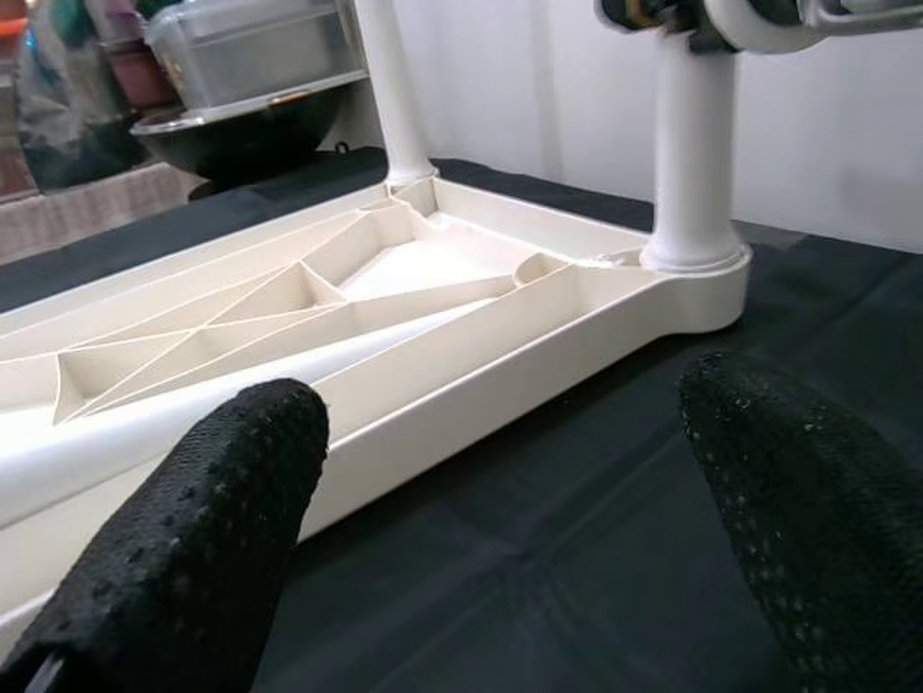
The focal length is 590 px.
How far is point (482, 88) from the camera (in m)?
0.697
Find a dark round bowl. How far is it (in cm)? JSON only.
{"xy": [286, 143], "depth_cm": 88.2}
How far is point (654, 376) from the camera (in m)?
0.301
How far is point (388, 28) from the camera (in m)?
0.478
